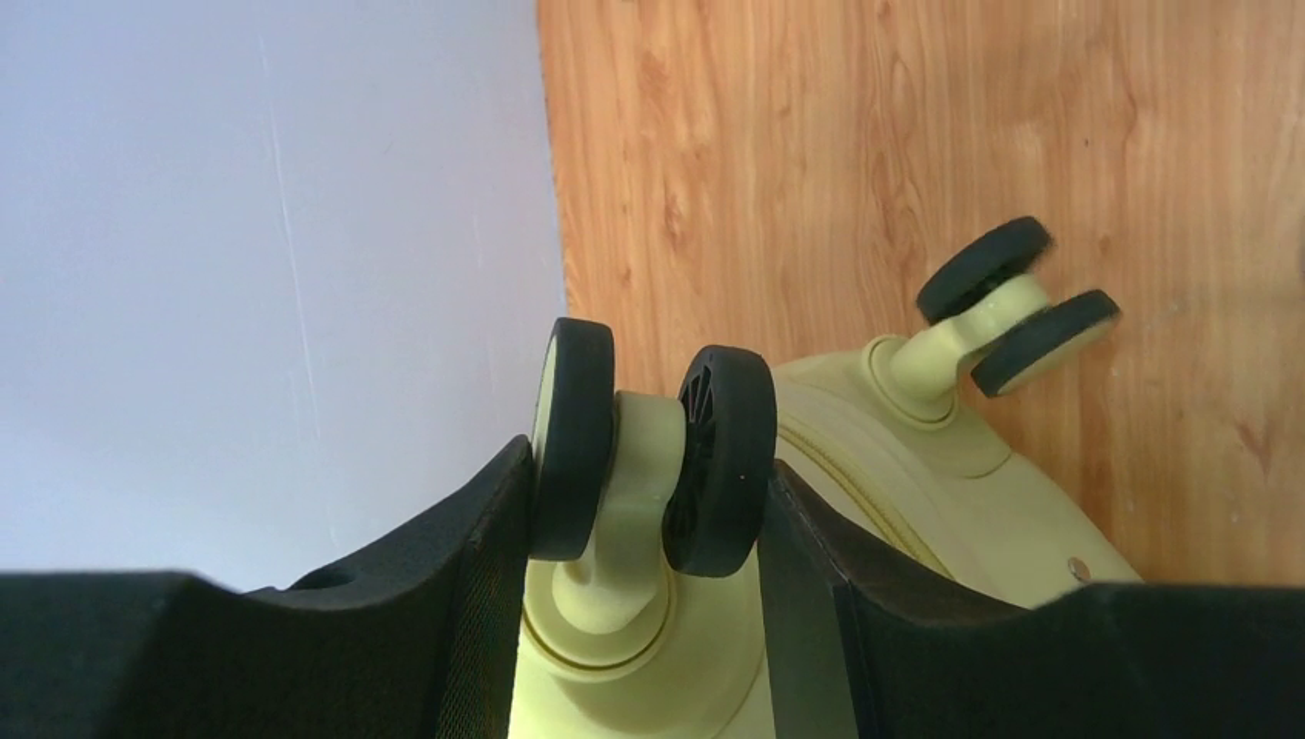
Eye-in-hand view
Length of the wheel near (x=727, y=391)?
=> I make the wheel near (x=727, y=391) about 4.8 centimeters.
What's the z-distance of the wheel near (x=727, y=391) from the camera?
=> That's 13.5 centimeters.
